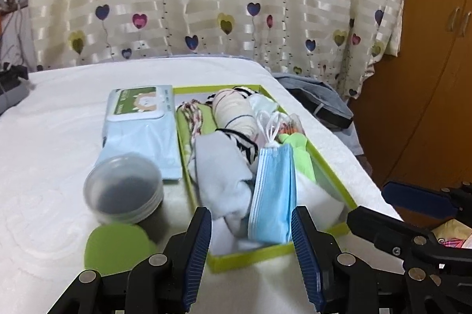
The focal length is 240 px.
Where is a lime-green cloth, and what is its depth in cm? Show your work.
Position in the image: (299, 148)
Endpoints: (290, 134), (315, 179)
Size in the image = √((315 - 290)² + (179 - 134)²) = 51 px
Actual size ≈ 5.9 cm
Distance from the camera = focal length × actual size / size in the image = 240 × 5.9 / 51 = 27.8 cm
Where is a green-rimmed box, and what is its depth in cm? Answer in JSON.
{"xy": [326, 178], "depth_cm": 26.5}
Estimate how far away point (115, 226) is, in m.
0.14
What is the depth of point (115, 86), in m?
0.40
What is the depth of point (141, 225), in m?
0.20
